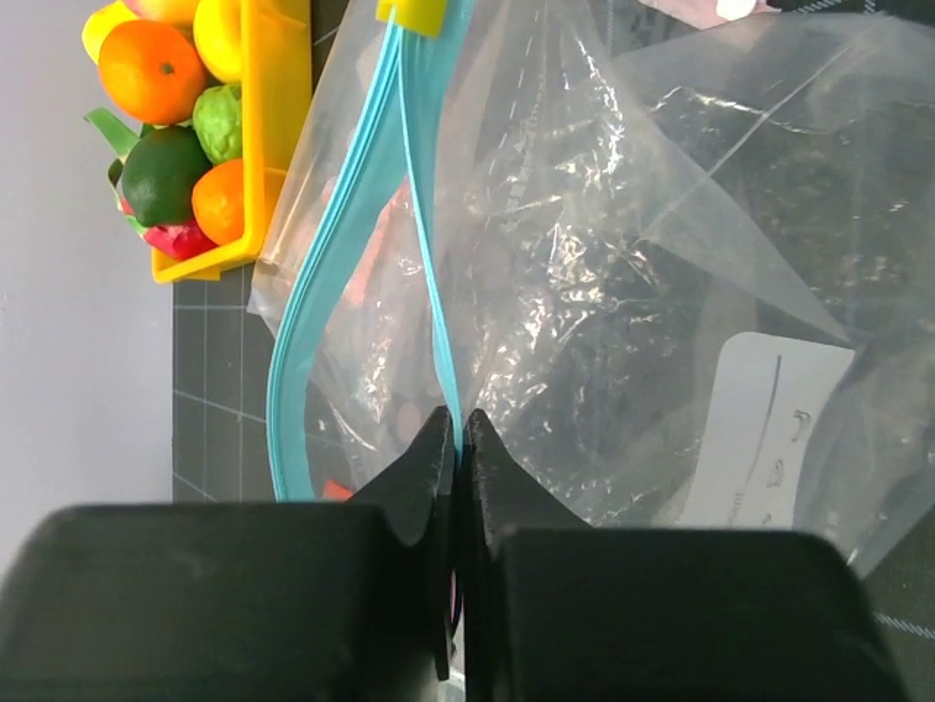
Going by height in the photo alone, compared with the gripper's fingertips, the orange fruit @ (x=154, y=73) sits higher.
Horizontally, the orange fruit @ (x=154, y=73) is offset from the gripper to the left.
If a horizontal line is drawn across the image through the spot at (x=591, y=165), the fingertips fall below it.
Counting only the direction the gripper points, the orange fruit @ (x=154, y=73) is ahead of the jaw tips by 13.7 inches.
